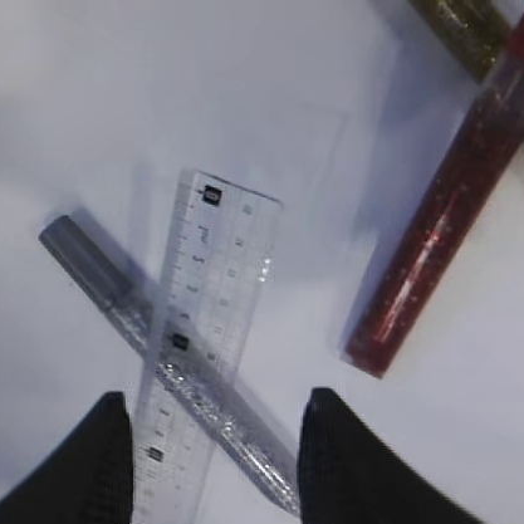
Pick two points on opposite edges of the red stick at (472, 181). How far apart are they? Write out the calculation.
Real size ≈ 1.3 cm
Edges: (442, 165), (490, 191)
Apparent size = √((490 - 442)² + (191 - 165)²) = 55 px
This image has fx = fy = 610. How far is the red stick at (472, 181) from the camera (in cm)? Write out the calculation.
Distance from the camera = focal length × real size / apparent size = 610 × 1.3 / 55 = 14.4 cm
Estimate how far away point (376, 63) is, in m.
0.17
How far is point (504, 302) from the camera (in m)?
0.18
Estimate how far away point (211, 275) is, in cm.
20.3
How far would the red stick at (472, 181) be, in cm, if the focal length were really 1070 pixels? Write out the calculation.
Distance from the camera = focal length × real size / apparent size = 1070 × 1.3 / 55 = 25.3 cm
